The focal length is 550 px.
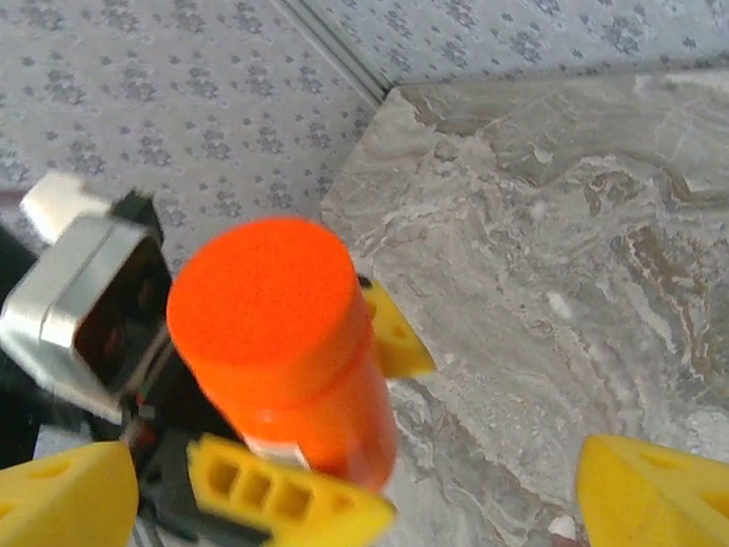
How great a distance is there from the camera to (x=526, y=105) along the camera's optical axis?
634 mm

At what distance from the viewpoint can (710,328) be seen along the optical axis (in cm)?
39.4

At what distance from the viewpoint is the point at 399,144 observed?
764mm

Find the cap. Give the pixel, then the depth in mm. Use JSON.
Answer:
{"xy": [267, 297], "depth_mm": 136}

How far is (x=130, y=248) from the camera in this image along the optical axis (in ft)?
0.49

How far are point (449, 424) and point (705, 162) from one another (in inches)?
12.23

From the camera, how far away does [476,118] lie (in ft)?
2.24

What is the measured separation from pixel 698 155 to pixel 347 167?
479 millimetres

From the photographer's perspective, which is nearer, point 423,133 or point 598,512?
point 598,512

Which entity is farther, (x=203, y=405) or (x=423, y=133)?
(x=423, y=133)

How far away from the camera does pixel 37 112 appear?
0.64 meters

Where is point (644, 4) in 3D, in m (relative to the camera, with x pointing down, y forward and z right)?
(-0.246, 0.495, 0.256)

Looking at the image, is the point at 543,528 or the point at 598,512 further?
the point at 543,528

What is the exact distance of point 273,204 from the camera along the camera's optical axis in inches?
33.64

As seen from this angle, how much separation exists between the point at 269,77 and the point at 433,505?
2.047 feet

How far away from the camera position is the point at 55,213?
6.64 inches

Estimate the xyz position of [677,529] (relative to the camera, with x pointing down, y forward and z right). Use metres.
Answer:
(0.032, 0.069, 0.039)

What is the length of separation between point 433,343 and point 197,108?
0.47m
